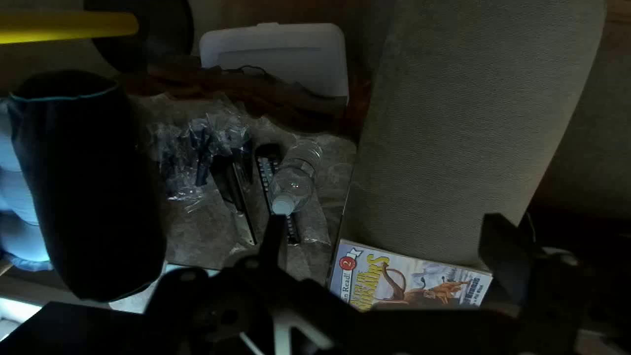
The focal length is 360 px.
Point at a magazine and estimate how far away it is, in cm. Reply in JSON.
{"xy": [377, 276], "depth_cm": 55.5}
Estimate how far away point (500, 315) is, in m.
0.094
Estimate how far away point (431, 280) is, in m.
0.544
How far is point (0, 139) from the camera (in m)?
0.587
